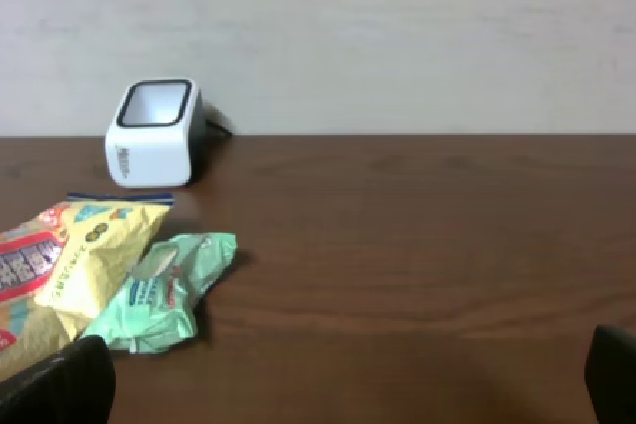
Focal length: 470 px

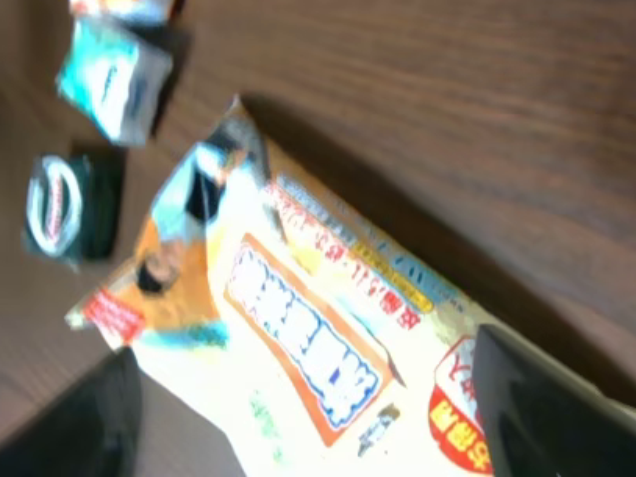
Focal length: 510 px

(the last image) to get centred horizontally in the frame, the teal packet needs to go right.
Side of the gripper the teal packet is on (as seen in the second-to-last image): left
